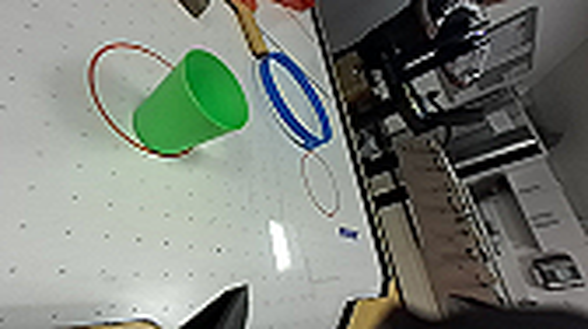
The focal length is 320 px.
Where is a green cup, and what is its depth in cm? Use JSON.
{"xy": [187, 103], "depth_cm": 24.9}
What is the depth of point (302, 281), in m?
0.422
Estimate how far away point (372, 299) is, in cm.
55.9
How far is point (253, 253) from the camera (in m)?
0.362
